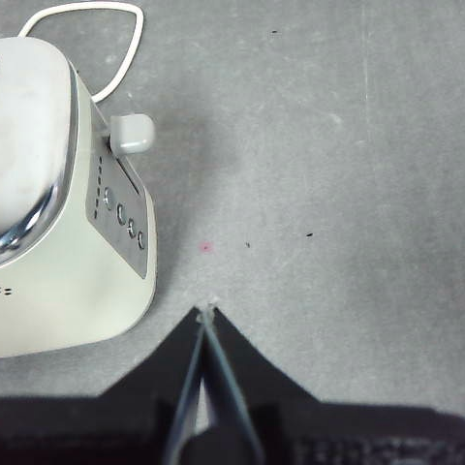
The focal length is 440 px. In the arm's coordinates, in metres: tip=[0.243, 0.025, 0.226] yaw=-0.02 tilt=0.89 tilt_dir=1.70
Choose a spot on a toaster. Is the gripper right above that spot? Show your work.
Toaster: at (26, 239)
Where the gripper would land: (263, 408)
Gap right in the image ≈ -0.097 m
Gap up in the image ≈ 0.055 m
Image right, in the arm's axes = (cos(yaw), sin(yaw)) = (cos(-0.02), sin(-0.02)) = (1.000, -0.020)
Image up, in the arm's axes = (-sin(yaw), cos(yaw)) = (0.020, 1.000)
Move = gap right × image right + gap up × image up = -0.097 × (1.000, -0.020) + 0.055 × (0.020, 1.000) = (-0.096, 0.057) m
New position = tip + move = (0.243, 0.025) + (-0.096, 0.057) = (0.147, 0.082) m
Distance to move = √((-0.096)² + 0.057²) = 0.112 m
Lined up (within 0.02 m)? 0.112 ≥ 0.02, so no
